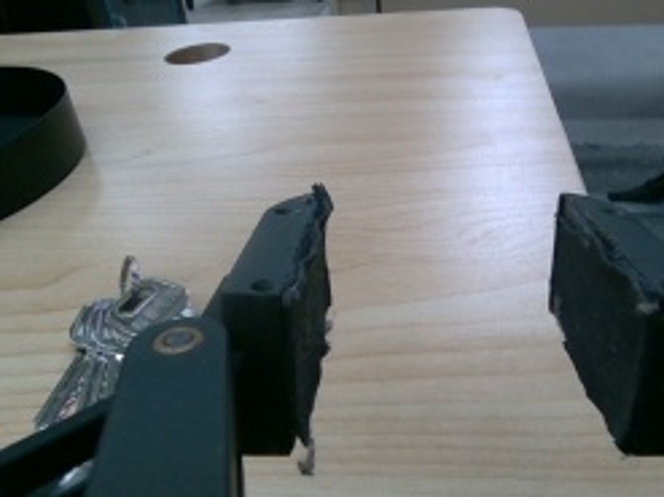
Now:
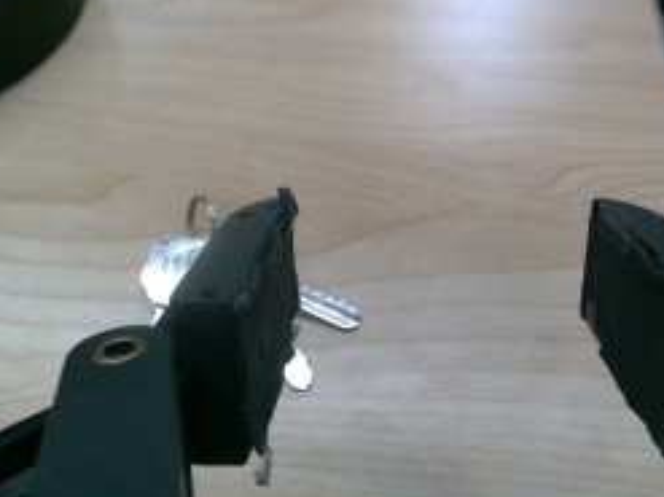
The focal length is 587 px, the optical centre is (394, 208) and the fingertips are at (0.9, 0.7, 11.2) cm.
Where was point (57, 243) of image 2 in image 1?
[6, 317]
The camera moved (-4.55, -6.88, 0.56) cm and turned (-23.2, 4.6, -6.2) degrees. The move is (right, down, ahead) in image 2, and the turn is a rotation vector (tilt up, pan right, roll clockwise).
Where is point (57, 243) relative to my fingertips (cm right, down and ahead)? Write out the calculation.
Same point in image 1: (6, 317)
Lens distortion: small
Corrected for the turn = (6, 317) rotated by (23.2, -4.6, 6.2) degrees = (-73, 26)
Disparity in y = 26 − 243 = -217 px
Pixels from centre = 26 − 208 = -182 px
Depth = (focal length × move down − pixels from centre × move ahead) / disparity = (587 × (-6.88) − (-182) × 0.56) / (-217) = (-4038.56 − (-101.92)) / (-217) = -3936.64 / (-217) = 18.1 cm
Right of the camera = (x − centre x) × depth / focal length = (57 − 394) × 18.1 / 587 = -10.4 cm
Down from the camera = (y − centre y) × depth / focal length = (243 − 208) × 18.1 / 587 = 1.1 cm
From the fingertips = (right, down, depth) − fingertips = (-10.4, 1.1, 18.1) − (0.9, 0.7, 11.2) = (-11.3, 0.4, 6.9) cm
Is that point where the fingertips would close? no
